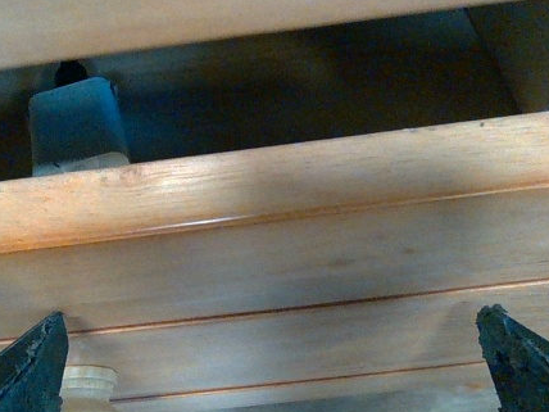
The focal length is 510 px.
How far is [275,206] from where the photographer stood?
7.3 cm

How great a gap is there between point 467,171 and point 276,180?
28mm

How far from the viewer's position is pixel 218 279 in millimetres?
86

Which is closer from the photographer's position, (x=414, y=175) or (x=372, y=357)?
(x=414, y=175)

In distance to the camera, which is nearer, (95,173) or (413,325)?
(95,173)

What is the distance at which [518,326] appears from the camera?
0.09 meters

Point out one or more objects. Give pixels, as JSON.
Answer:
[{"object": "white boxy charger", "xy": [76, 125]}, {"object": "pale knob", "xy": [89, 402]}]

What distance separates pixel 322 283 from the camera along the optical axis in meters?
0.09

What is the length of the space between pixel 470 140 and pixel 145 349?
0.08 metres

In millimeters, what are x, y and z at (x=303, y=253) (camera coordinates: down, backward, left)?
(8, -82, -4)

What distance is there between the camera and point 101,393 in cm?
11.9

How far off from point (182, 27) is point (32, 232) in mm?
48

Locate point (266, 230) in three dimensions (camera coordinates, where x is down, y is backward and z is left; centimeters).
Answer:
(0.4, -7.5, 0.1)

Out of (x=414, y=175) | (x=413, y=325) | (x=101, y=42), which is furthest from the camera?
(x=413, y=325)

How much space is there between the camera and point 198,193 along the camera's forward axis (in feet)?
0.24

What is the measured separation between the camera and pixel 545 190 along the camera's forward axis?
0.08 m

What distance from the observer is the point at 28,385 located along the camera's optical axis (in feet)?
0.25

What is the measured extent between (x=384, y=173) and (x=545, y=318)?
7.3cm
